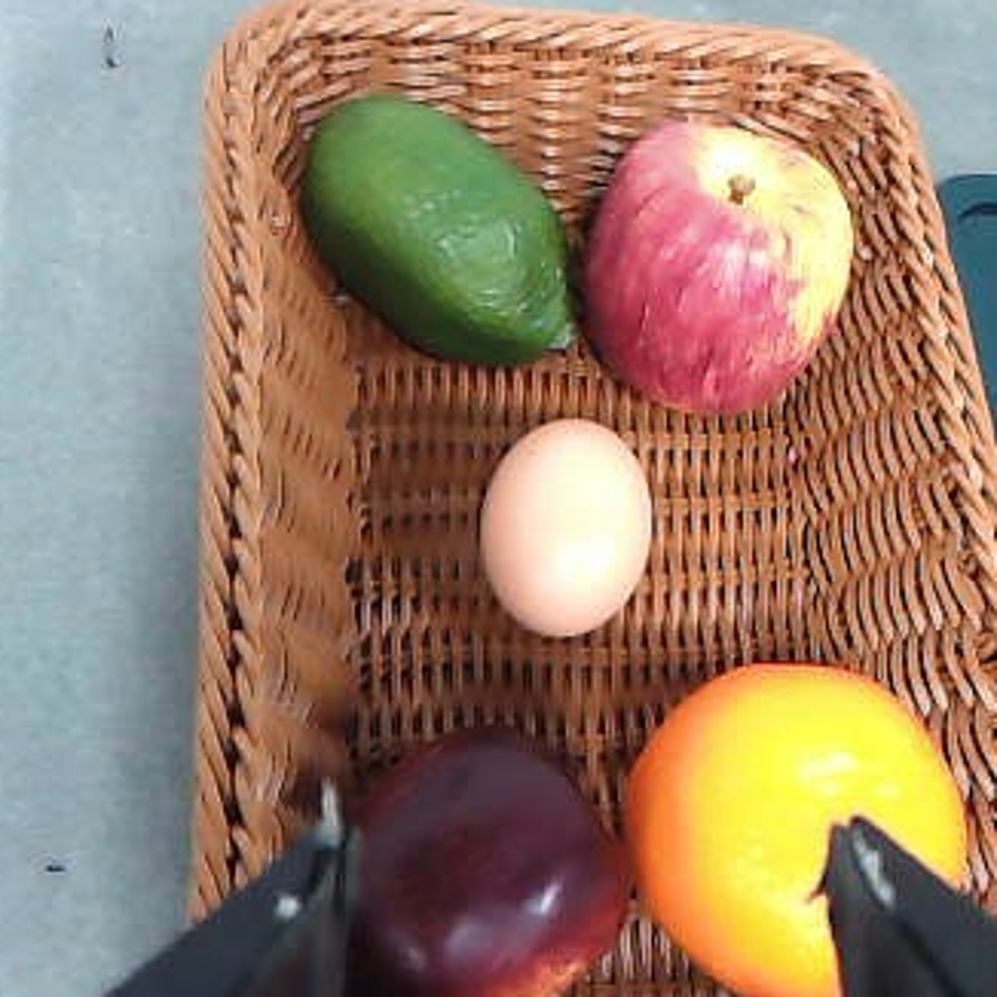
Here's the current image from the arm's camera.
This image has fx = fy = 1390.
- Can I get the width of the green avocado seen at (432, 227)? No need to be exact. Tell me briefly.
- 0.05 metres or so.
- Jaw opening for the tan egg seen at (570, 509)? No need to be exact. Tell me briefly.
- 0.04 metres or so.
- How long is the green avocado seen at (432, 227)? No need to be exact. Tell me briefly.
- It measures roughly 0.08 metres.
